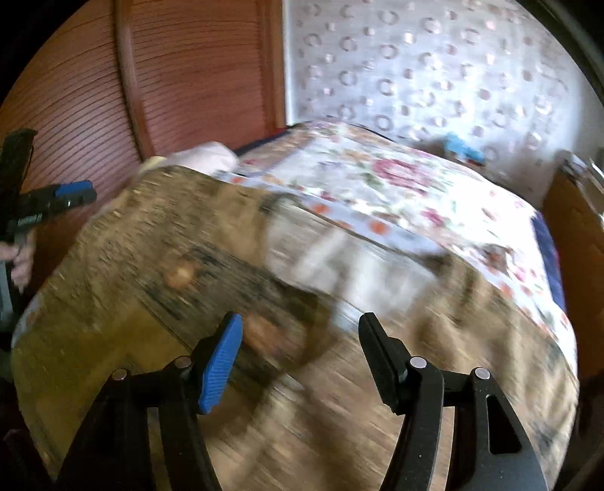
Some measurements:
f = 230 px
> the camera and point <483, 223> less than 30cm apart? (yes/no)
No.
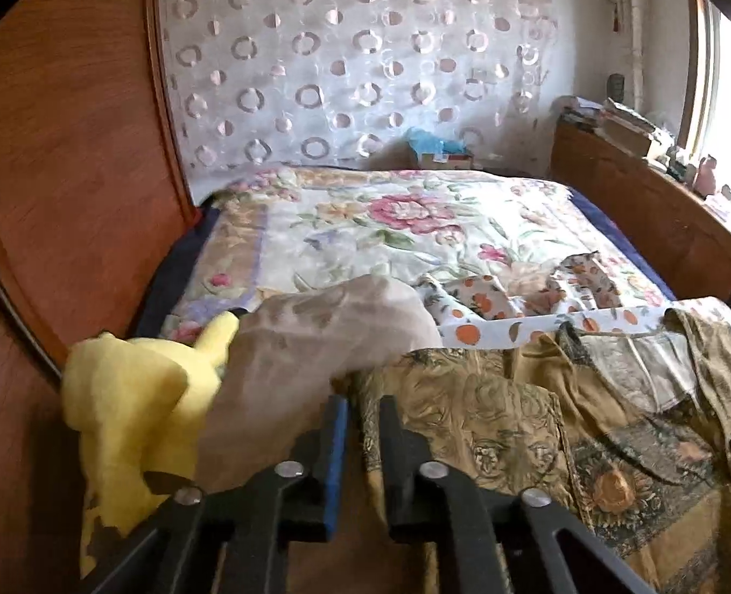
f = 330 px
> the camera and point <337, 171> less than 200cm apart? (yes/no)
Yes.
